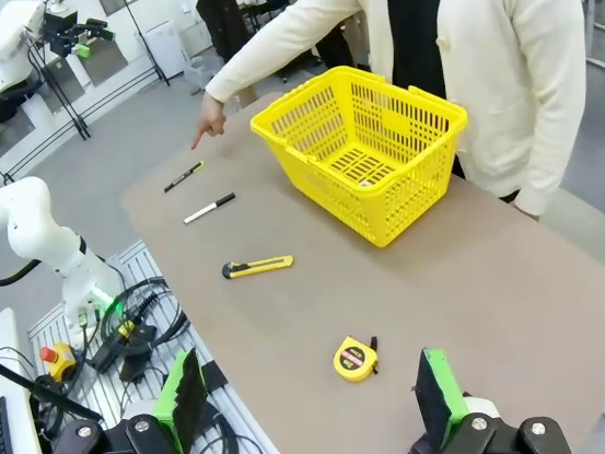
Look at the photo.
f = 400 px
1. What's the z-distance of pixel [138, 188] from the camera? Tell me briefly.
Roughly 107.6 centimeters.
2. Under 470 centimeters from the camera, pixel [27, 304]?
Yes
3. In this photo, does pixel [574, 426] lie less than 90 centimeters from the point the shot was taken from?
Yes
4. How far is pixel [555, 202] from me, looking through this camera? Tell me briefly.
Roughly 171.6 centimeters from the viewpoint.
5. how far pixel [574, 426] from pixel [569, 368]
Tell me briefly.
Roughly 9.2 centimeters in a straight line.
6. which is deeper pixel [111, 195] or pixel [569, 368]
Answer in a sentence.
Pixel [111, 195] is deeper.
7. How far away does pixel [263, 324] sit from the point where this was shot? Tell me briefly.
Estimated at 67.8 centimeters.
